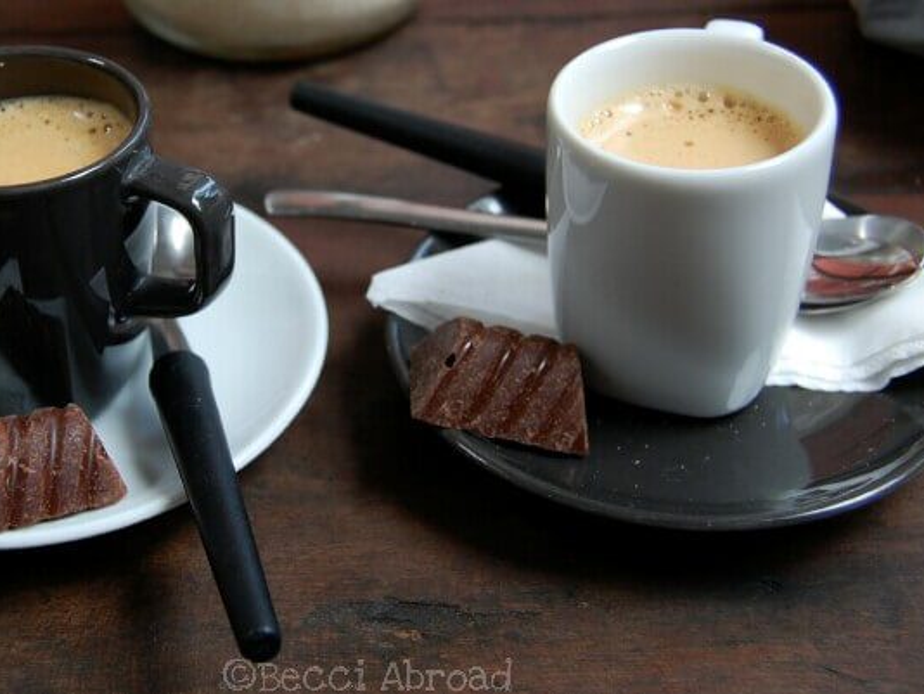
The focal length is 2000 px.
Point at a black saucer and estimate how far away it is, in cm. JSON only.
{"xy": [734, 447], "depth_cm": 42.3}
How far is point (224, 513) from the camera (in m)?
0.39
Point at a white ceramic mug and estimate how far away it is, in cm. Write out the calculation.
Location: (682, 232)
Opposite edges: (665, 409), (706, 25)
Size in pixels = √((706 − 665)² + (409 − 25)²) = 386 px
Real size ≈ 8.1 cm
Depth = focal length × real size ÷ size in pixels = 2000 × 8.1 ÷ 386 = 42.0 cm
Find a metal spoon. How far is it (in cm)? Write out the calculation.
Location: (826, 284)
Opposite edges: (265, 201), (919, 269)
Size in pixels = √((919 − 265)² + (269 − 201)²) = 658 px
Real size ≈ 15.3 cm
Depth = focal length × real size ÷ size in pixels = 2000 × 15.3 ÷ 658 = 46.5 cm
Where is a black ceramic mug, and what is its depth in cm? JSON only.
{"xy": [37, 241], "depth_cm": 40.3}
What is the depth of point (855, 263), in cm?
46.2
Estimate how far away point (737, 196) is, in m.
0.39
